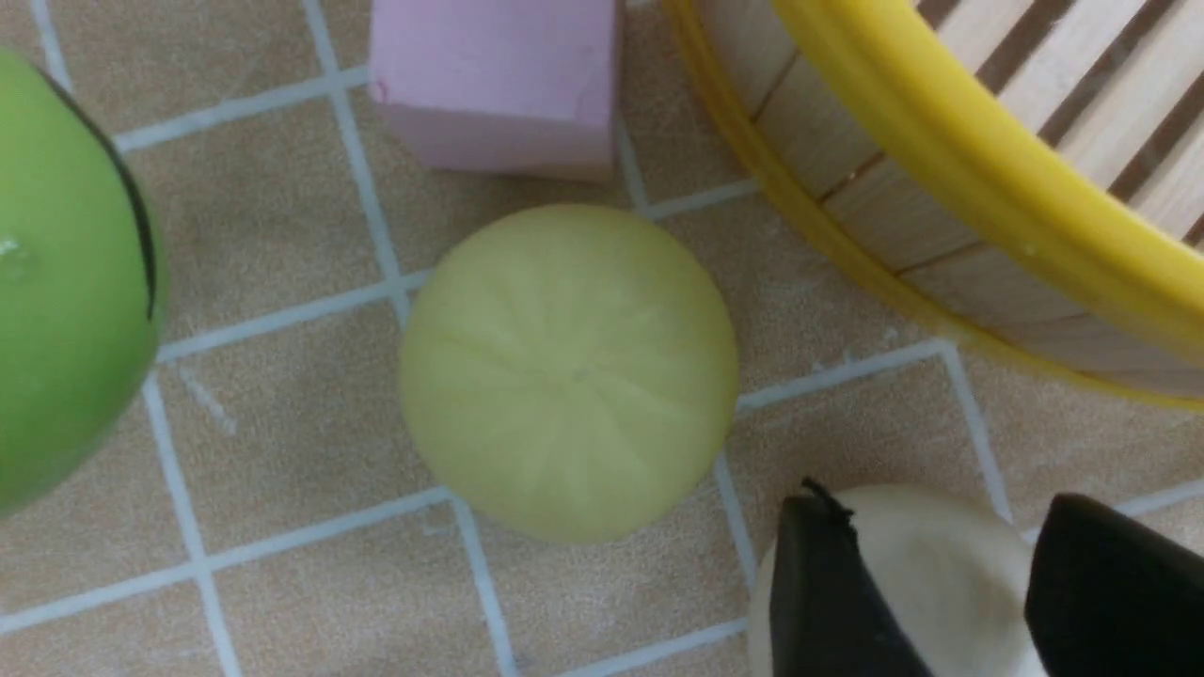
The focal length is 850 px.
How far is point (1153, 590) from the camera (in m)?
0.09
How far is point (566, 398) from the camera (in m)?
0.12
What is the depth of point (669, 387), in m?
0.13
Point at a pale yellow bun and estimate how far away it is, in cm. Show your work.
Pixel: (570, 371)
Edges: (422, 288), (720, 452)
Span in pixels = sqrt((720 - 422)^2 + (452 - 288)^2) = 340 px
Physical span: about 5.4 cm
Distance from the camera = focal length * physical span / span in pixels = 850 * 5.4 / 340 = 13.5 cm
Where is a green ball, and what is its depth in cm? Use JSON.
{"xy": [67, 281], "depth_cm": 11.0}
